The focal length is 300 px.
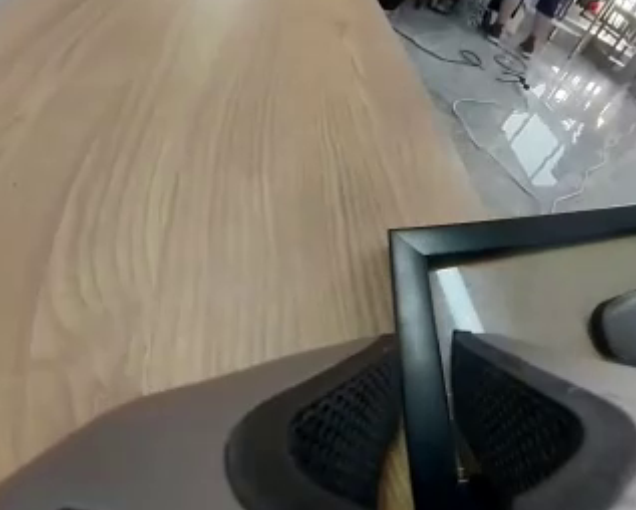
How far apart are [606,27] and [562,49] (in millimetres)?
859

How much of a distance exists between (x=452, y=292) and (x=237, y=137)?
0.13 meters

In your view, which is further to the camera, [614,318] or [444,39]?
[444,39]

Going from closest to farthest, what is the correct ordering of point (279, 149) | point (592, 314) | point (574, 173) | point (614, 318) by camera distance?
point (614, 318) → point (592, 314) → point (279, 149) → point (574, 173)

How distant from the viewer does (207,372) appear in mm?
108

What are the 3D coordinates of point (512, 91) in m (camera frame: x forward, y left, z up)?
(1.120, -0.922, 0.796)

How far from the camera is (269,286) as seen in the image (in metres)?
0.12

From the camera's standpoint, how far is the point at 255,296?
0.401 feet

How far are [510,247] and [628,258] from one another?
0.06 meters

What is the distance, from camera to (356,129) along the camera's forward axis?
0.17 metres

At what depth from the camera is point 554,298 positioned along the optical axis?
0.10 m

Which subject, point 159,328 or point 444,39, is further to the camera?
point 444,39

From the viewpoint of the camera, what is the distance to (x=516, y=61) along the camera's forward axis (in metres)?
1.36

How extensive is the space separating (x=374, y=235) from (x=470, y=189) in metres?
0.07

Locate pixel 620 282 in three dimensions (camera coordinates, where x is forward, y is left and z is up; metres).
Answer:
(0.094, -0.132, -0.021)

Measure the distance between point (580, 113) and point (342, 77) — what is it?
1873 millimetres

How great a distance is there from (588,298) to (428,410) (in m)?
0.08

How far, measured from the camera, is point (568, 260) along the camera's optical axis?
0.336 feet

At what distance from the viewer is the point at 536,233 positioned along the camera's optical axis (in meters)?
0.11

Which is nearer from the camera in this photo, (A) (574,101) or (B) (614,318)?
(B) (614,318)

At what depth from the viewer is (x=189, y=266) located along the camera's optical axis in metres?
0.12

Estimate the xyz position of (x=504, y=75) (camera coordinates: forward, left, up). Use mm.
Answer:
(1203, -952, 952)

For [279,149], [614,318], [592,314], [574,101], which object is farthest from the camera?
[574,101]
